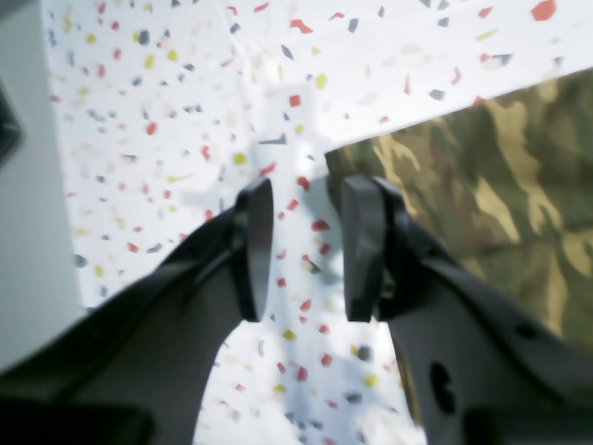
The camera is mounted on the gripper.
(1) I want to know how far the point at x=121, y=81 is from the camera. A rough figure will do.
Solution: 0.32 meters
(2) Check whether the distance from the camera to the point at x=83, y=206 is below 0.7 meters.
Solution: yes
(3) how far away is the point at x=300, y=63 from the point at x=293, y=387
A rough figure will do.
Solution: 0.26 meters
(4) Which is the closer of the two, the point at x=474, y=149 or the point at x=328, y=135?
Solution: the point at x=474, y=149
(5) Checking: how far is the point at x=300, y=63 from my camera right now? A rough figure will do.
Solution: 0.25 meters
